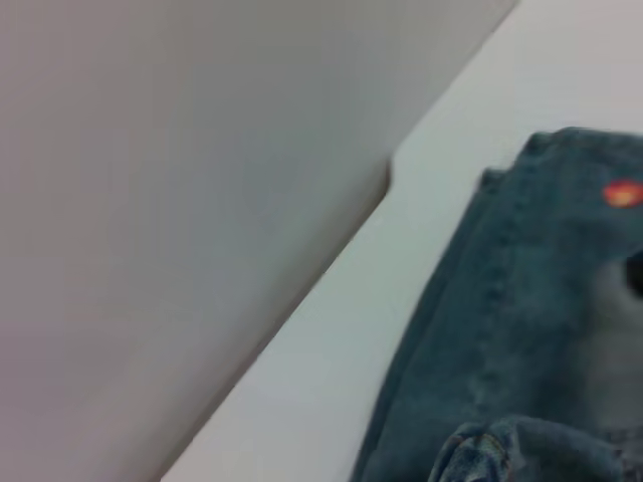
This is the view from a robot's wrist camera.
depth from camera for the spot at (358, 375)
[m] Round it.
0.41
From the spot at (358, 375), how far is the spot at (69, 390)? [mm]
178
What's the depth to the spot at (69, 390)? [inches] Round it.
13
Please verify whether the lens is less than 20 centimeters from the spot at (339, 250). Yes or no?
no
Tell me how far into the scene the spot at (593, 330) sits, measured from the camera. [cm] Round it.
39
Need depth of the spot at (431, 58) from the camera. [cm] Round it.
54
